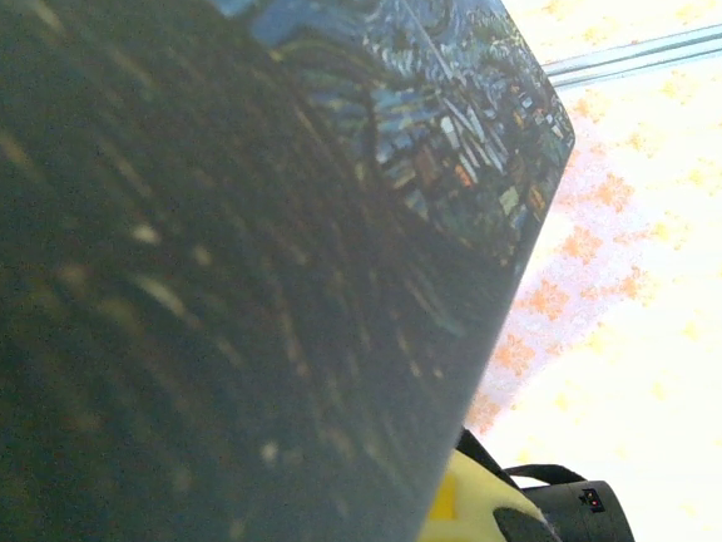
For this image, determine the depth of point 607,434. [cm] A rough figure will do. Just the number. 67
Point 698,316: more than 150 centimetres from the lens or not? Reply YES or NO. NO
Point 514,348 to point 693,506, how far (cm)? A rough figure will do. Just the number. 28
